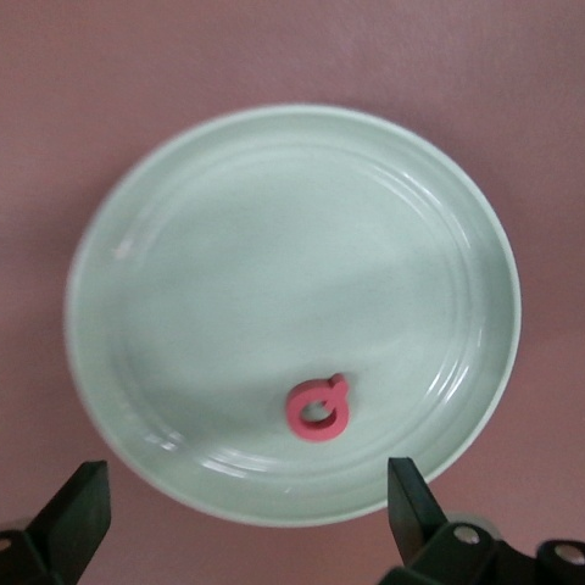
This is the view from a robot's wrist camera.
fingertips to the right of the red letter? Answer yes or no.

No.

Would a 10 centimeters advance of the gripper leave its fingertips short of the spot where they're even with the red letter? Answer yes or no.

No.

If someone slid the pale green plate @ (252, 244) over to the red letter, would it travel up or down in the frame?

Down.

